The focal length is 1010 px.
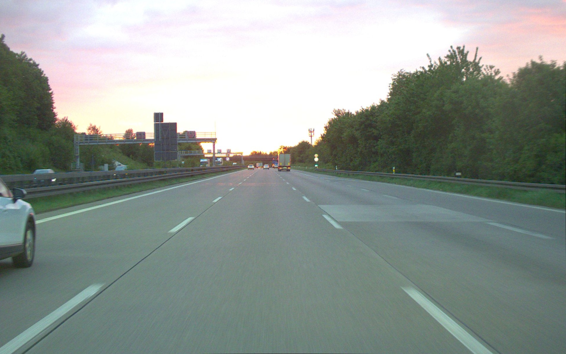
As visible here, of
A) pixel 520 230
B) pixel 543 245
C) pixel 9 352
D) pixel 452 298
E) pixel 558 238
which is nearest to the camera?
pixel 9 352

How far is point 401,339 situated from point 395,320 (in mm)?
1049

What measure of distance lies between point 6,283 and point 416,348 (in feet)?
19.7

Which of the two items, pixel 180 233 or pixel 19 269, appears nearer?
pixel 19 269

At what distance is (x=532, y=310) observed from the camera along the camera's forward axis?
1042 cm

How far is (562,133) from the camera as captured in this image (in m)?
51.1

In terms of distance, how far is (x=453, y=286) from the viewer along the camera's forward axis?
1232 centimetres

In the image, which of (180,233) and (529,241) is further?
(180,233)

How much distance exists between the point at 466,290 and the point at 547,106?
42944 mm

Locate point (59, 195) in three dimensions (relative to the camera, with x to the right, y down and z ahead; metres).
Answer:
(-7.61, 0.76, 34.63)

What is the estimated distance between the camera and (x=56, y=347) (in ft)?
26.9

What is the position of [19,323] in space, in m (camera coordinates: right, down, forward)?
(-2.44, 1.39, 9.43)

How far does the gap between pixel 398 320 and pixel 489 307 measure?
4.44 feet

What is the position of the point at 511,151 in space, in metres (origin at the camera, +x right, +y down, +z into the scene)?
(14.58, -1.39, 63.79)

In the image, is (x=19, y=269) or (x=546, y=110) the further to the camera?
(x=546, y=110)

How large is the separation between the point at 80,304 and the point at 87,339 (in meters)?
2.01

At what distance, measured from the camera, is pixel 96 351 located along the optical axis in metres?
7.98

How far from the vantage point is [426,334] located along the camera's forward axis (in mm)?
8921

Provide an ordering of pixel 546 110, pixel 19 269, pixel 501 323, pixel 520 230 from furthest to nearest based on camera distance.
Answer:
1. pixel 546 110
2. pixel 520 230
3. pixel 19 269
4. pixel 501 323

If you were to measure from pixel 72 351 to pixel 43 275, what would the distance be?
5.36 meters

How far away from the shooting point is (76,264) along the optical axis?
1459 cm

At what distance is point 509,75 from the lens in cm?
7275

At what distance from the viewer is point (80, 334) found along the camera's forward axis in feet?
28.8
